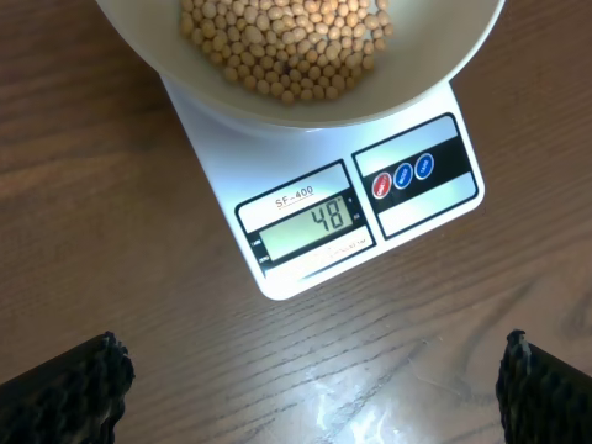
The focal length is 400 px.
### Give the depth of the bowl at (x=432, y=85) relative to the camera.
roughly 5.9 in

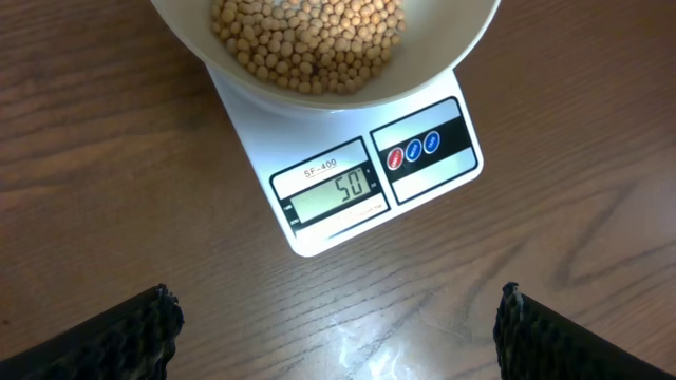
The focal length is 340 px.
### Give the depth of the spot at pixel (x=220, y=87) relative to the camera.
roughly 8.5 in

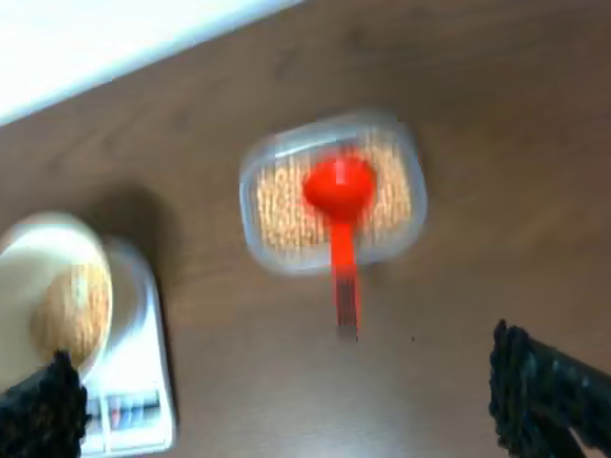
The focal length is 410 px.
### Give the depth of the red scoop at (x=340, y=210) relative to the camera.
roughly 14.9 in

